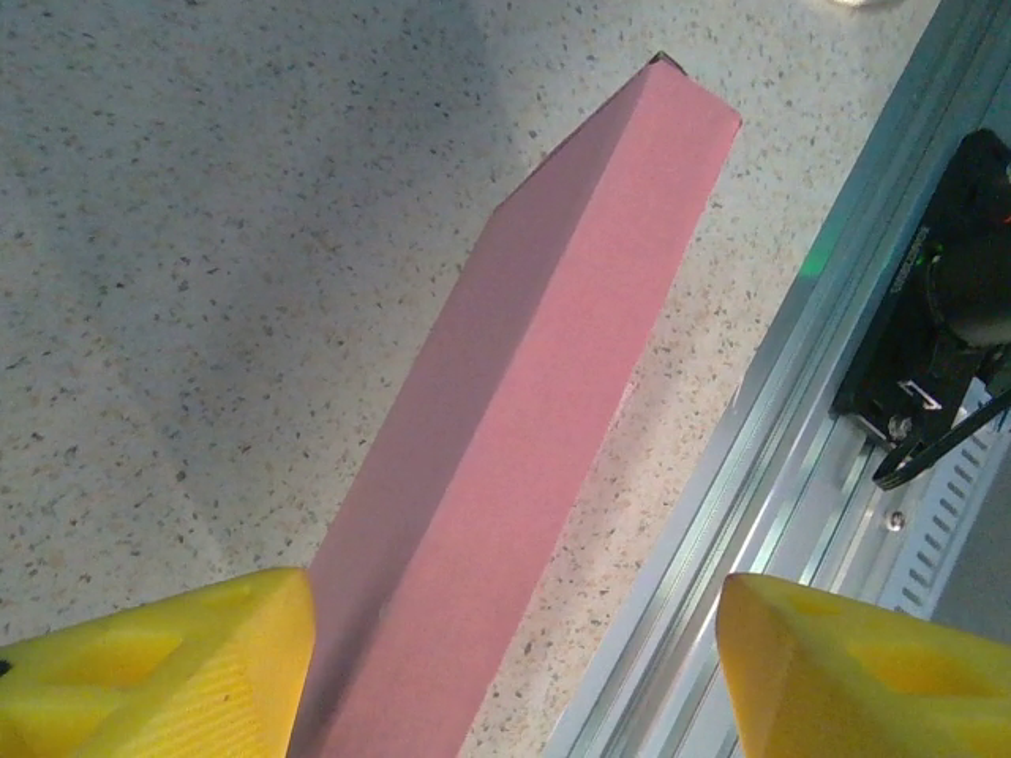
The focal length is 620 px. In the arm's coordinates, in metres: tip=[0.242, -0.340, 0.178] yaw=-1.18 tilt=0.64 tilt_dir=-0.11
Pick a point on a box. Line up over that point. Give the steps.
Box: at (541, 384)
Where the gripper would land: (462, 562)
Gap right in the image ≈ 0.017 m
Gap up in the image ≈ 0.035 m
Image right, in the arm's axes = (cos(yaw), sin(yaw)) = (cos(-1.18), sin(-1.18)) = (0.381, -0.925)
Image up, in the arm's axes = (-sin(yaw), cos(yaw)) = (0.925, 0.381)
Move = gap right * image right + gap up * image up = 0.017 * (0.381, -0.925) + 0.035 * (0.925, 0.381) = (0.039, -0.002) m
Goal = tip + move = (0.242, -0.340) + (0.039, -0.002) = (0.281, -0.342) m
Distance to move = sqrt(0.039^2 + (-0.002)^2) = 0.039 m
Lined up before the move (within 0.02 m)? 0.039 >= 0.02, so no
